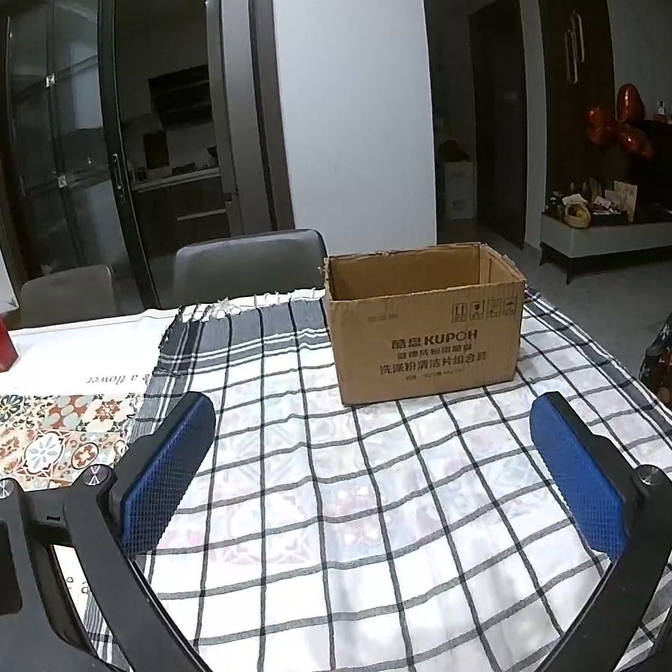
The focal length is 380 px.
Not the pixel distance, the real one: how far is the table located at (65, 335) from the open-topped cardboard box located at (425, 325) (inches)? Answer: roughly 32.6 inches
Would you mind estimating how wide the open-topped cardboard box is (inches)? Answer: roughly 9.1 inches
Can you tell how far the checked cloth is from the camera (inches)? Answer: roughly 14.2 inches
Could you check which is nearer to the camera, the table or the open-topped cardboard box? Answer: the open-topped cardboard box
